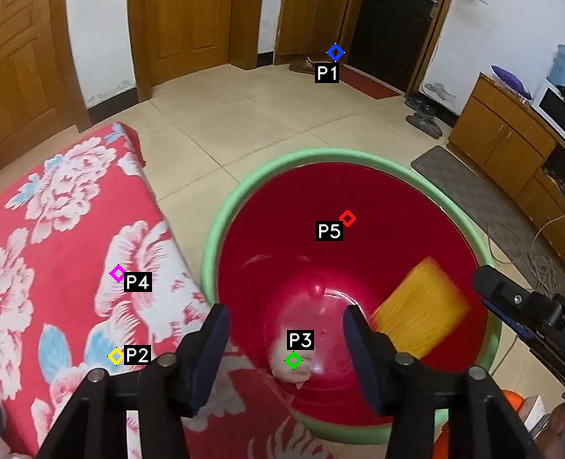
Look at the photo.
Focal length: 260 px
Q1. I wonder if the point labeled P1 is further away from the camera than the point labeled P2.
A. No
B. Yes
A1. B. Yes

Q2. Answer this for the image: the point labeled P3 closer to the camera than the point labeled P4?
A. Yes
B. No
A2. B. No

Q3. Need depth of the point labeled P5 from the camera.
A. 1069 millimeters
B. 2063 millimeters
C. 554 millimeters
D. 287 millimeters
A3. D. 287 millimeters

